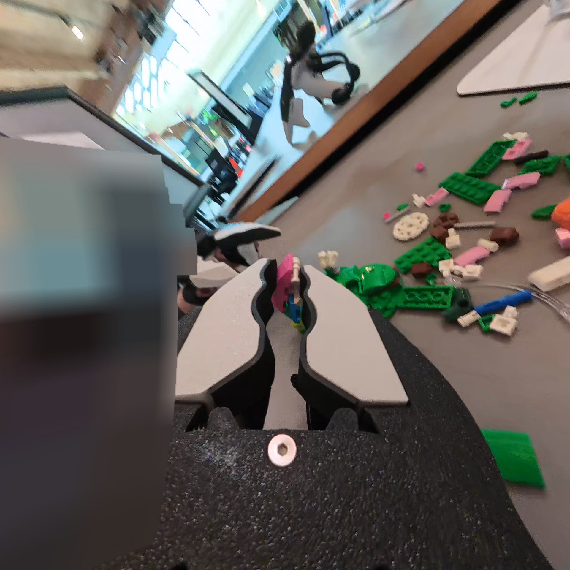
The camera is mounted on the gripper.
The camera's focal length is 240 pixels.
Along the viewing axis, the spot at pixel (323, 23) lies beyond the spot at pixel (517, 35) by 4.17 metres.
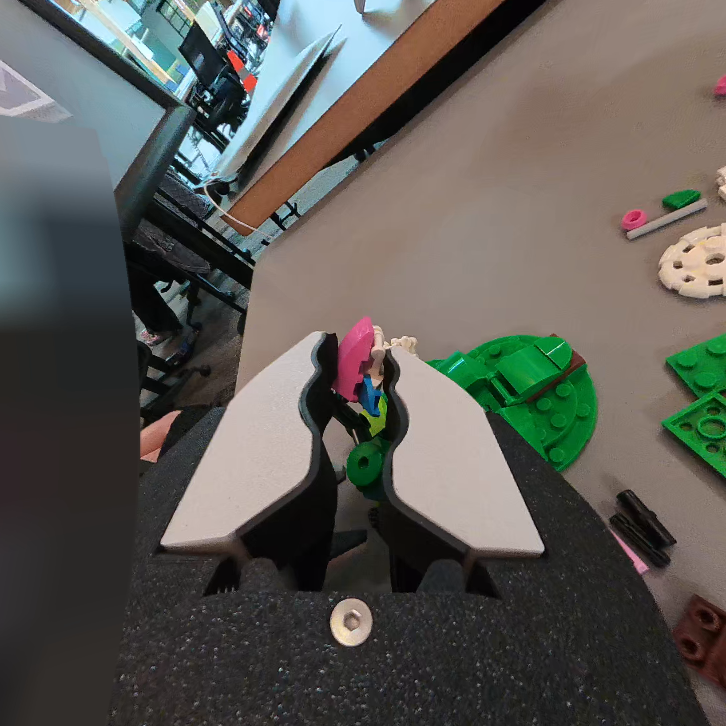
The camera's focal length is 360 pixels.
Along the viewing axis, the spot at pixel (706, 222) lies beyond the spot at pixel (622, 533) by 0.03 metres.
